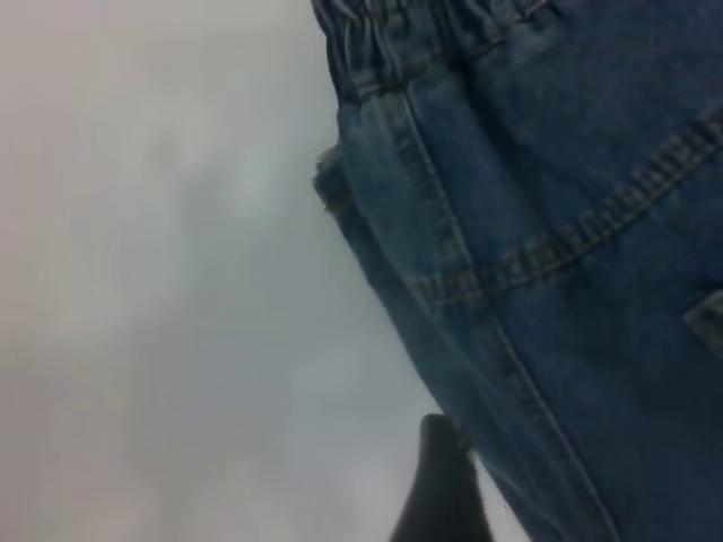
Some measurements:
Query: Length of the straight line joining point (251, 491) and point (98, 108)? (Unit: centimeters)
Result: 18.5 cm
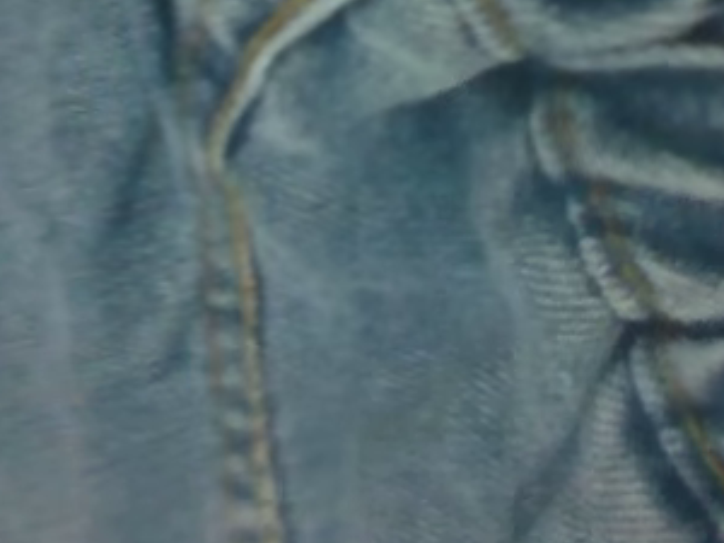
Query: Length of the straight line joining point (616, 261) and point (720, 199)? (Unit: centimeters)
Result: 1.3 cm
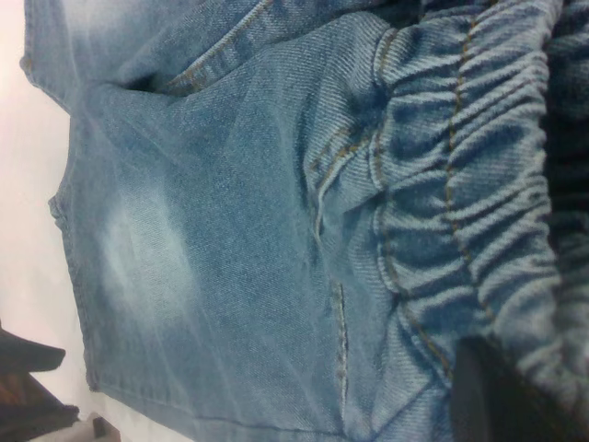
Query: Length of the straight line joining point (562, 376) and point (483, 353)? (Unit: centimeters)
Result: 1.5 cm
